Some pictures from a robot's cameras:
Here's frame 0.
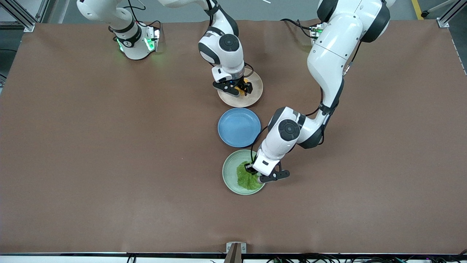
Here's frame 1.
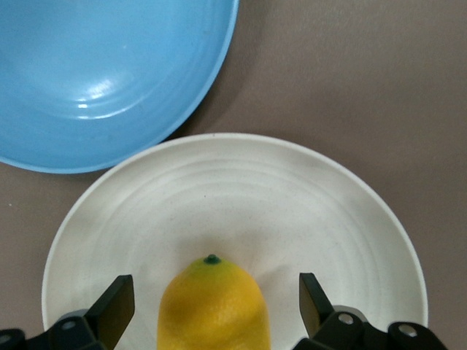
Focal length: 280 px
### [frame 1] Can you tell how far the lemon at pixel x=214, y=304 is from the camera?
~13.1 centimetres

